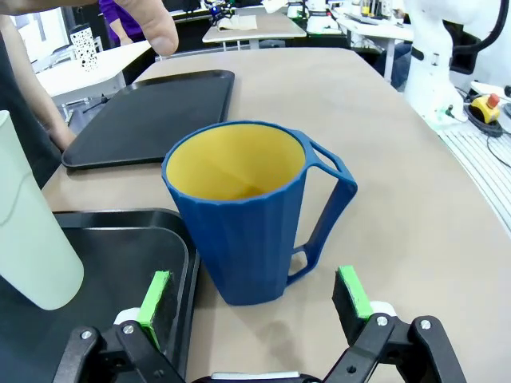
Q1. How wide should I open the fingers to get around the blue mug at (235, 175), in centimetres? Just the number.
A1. 9.8

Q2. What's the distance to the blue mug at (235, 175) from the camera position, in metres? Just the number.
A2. 0.201

